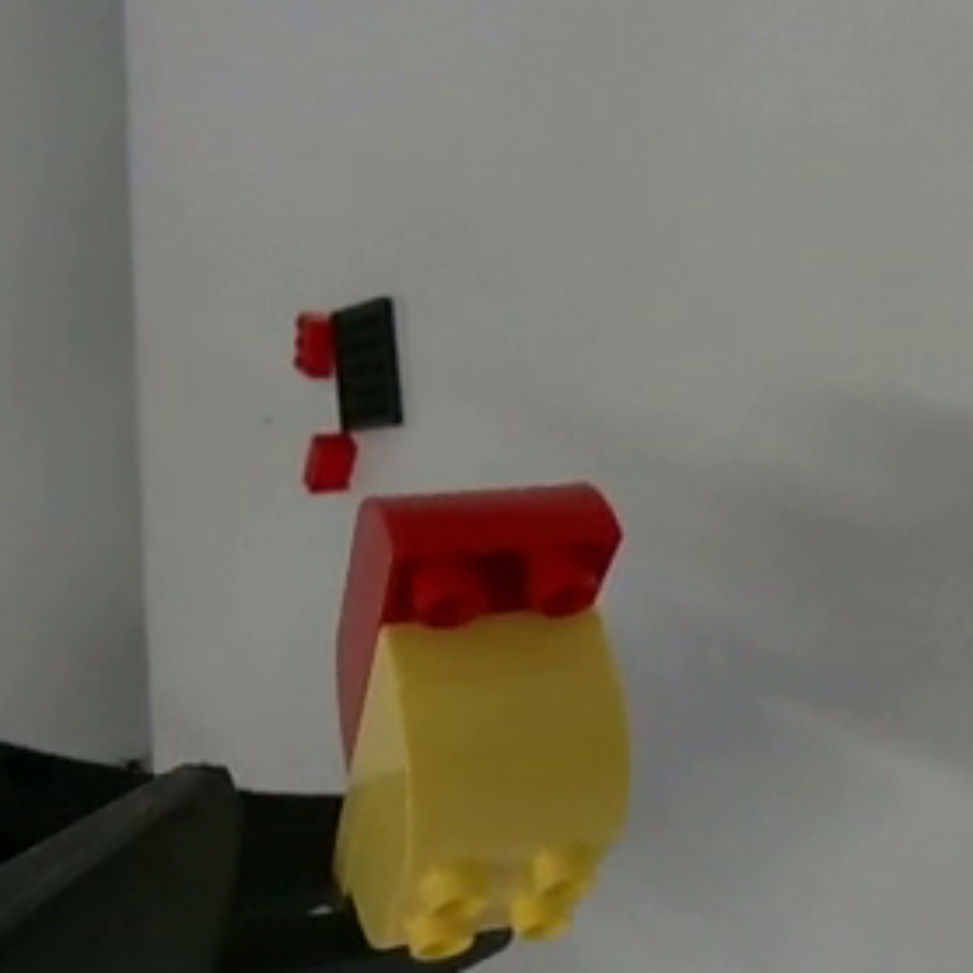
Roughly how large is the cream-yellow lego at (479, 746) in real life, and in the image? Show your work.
Physical size ≈ 4.5 cm
Endpoints: (475, 625), (487, 926)
Size in pixels = √((487 - 475)² + (926 - 625)²) = 301 px
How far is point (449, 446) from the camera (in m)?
0.479
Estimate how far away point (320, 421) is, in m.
0.571
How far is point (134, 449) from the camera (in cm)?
85.9
